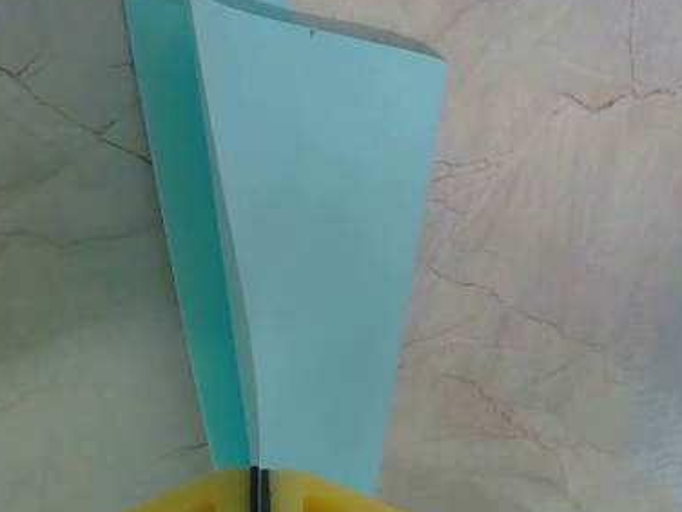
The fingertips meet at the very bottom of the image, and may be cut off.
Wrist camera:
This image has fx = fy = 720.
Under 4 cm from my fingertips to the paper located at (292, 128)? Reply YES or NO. NO
